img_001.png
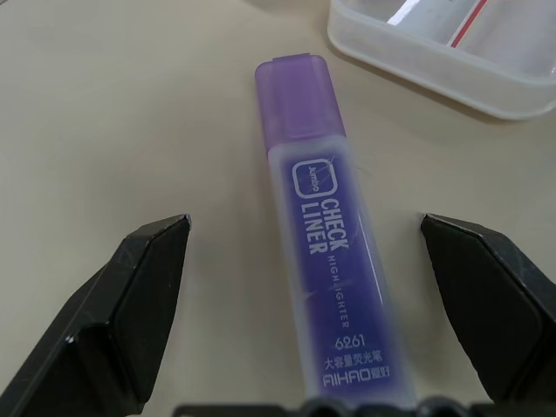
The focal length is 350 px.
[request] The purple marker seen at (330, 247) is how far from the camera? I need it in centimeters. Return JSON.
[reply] {"value_cm": 8.8}
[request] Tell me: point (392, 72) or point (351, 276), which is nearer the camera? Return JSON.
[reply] {"value": "point (351, 276)"}
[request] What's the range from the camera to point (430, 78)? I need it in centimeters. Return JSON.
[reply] {"value_cm": 11.6}
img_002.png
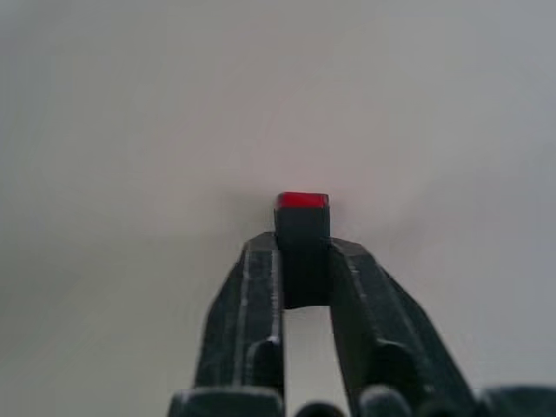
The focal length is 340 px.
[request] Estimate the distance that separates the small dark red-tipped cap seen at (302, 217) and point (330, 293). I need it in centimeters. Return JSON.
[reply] {"value_cm": 2.2}
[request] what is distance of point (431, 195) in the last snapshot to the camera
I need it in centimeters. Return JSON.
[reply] {"value_cm": 11.2}
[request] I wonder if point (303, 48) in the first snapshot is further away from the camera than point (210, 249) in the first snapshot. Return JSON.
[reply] {"value": true}
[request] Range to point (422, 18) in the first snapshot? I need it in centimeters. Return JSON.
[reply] {"value_cm": 12.8}
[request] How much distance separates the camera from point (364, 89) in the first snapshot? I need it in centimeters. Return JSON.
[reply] {"value_cm": 12.5}
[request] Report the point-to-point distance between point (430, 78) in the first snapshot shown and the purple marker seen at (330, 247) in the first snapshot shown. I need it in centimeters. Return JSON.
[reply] {"value_cm": 7.1}
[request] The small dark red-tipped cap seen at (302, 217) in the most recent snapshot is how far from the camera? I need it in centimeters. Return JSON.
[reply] {"value_cm": 9.4}
